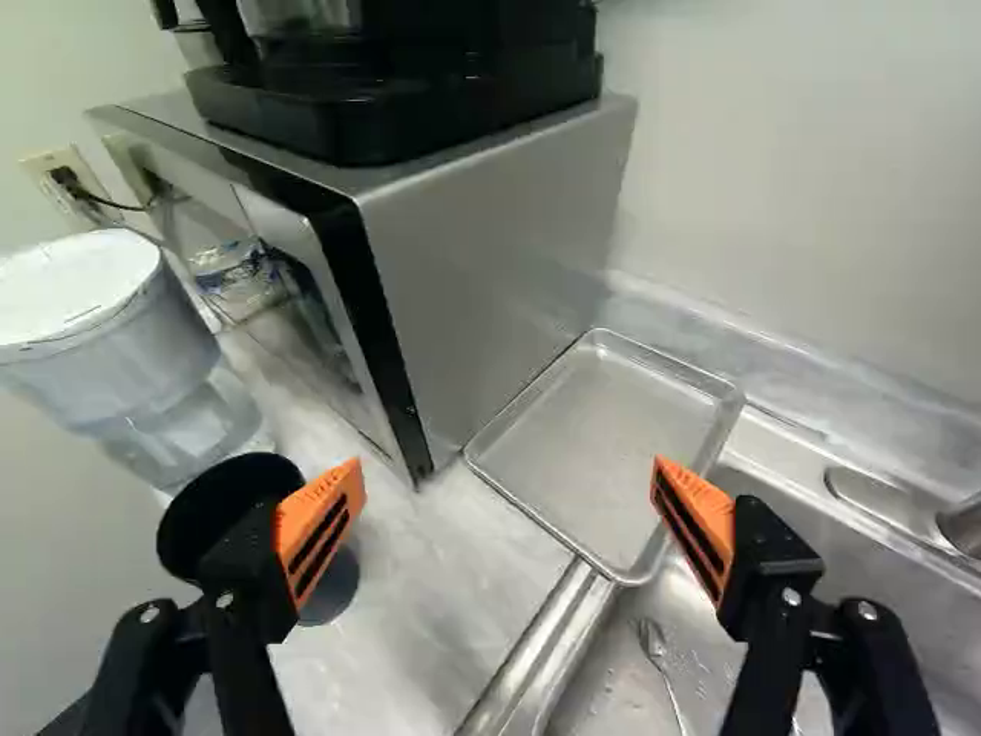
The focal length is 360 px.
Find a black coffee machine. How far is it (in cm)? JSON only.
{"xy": [348, 83], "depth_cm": 23.3}
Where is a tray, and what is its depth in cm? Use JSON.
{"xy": [570, 451], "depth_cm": 46.0}
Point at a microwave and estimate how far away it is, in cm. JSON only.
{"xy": [445, 272], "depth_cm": 26.7}
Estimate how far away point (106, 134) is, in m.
0.378
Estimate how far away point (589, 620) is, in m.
0.334
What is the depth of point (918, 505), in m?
0.394
